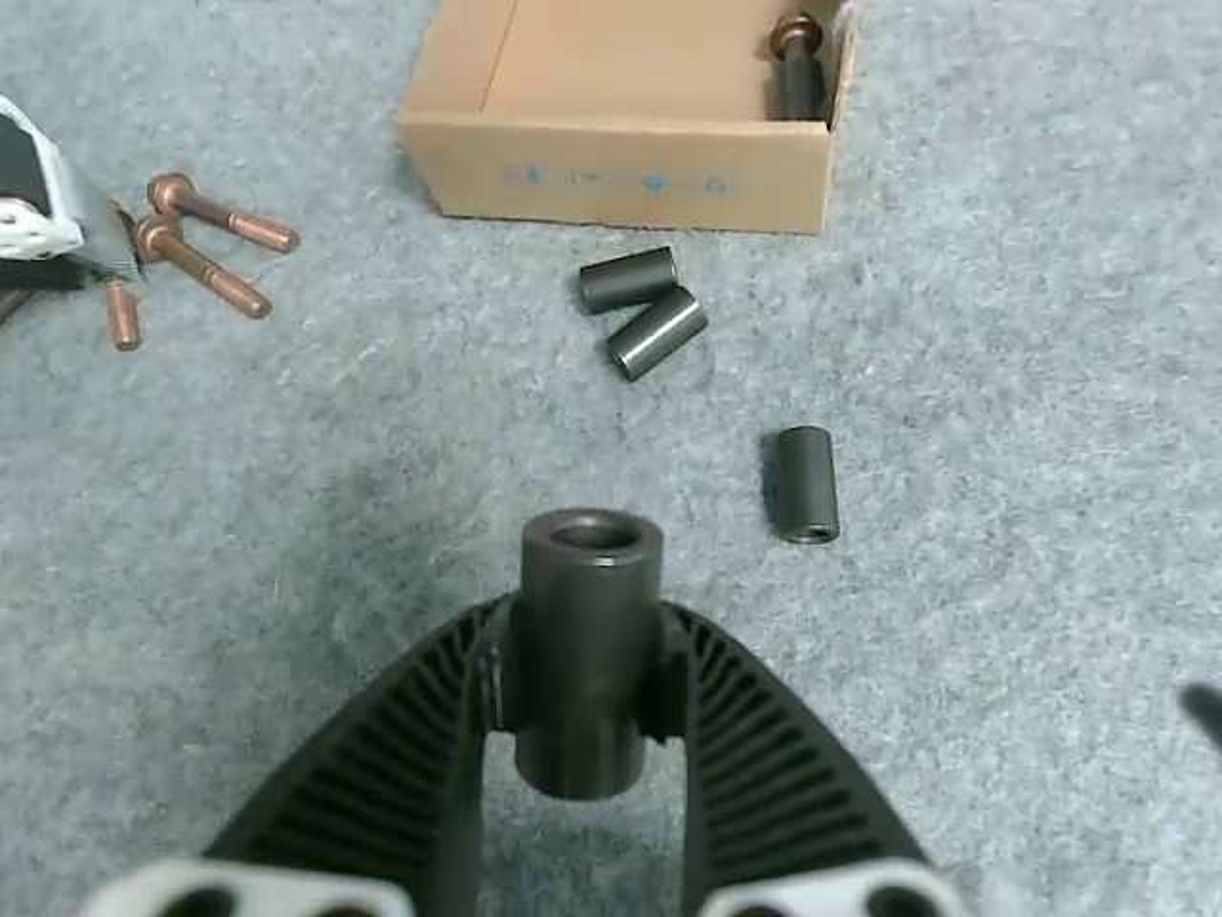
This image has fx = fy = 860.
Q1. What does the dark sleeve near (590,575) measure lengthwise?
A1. The maximum extent of the dark sleeve near (590,575) is roughly 4.0 centimetres.

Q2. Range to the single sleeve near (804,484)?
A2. From the lens, the single sleeve near (804,484) is about 26.5 centimetres away.

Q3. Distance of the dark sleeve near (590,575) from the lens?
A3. The dark sleeve near (590,575) appears at a camera distance of 11.1 centimetres.

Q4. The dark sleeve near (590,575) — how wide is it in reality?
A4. The true width of the dark sleeve near (590,575) is 2.2 centimetres.

